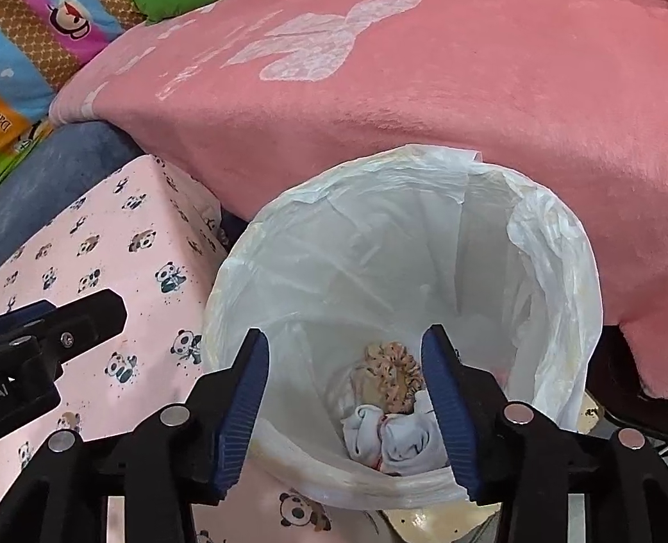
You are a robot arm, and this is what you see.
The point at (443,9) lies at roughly 16 in from the camera.
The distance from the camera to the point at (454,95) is 12 in.
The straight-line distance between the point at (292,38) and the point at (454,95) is 12 in.
